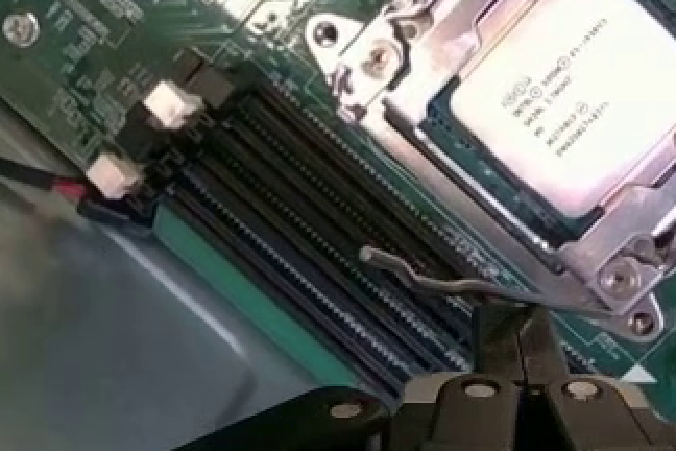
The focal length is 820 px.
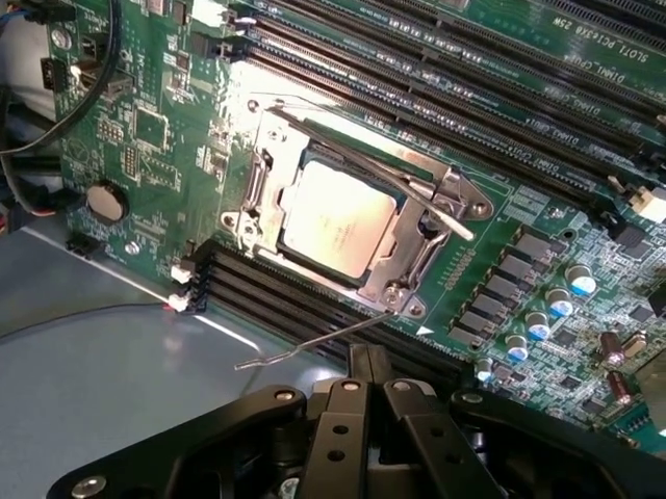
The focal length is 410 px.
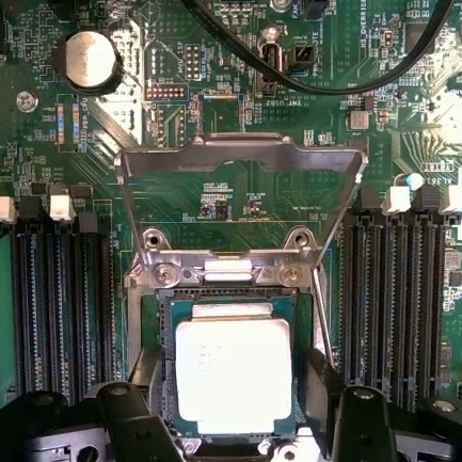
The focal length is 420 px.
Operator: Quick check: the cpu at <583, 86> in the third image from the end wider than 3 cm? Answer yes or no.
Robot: Yes
